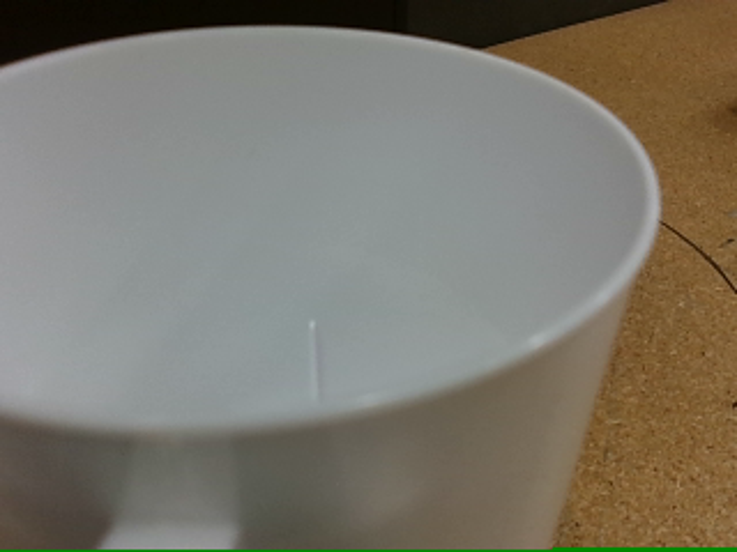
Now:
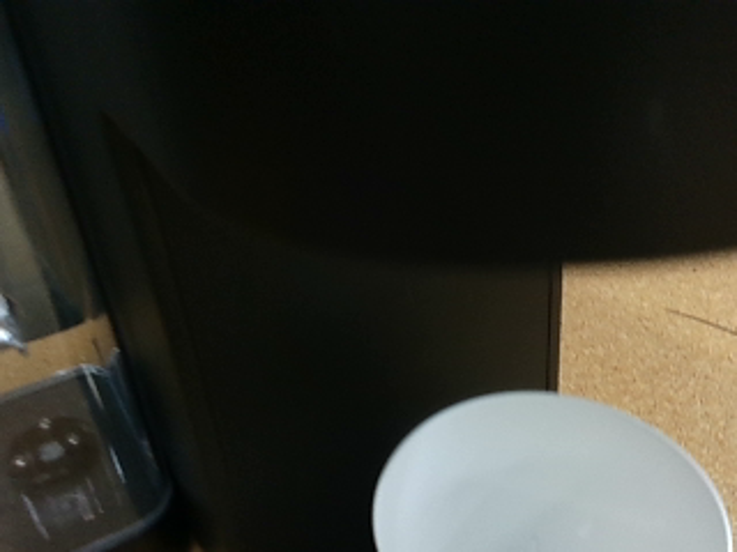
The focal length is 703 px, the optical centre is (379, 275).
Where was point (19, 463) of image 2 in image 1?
out of view
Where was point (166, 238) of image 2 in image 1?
out of view
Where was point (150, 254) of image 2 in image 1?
out of view
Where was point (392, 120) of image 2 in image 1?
out of view
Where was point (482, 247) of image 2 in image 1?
moved
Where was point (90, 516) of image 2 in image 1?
out of view
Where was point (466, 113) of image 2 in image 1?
out of view
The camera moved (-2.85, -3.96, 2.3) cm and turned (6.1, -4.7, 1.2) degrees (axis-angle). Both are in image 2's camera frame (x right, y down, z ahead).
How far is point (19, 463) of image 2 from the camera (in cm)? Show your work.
Match in image 1: out of view, so can't triangulate
Depth by eye: about 25.3 cm
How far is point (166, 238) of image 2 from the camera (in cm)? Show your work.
Match in image 1: out of view, so can't triangulate
Depth by eye: about 14.7 cm
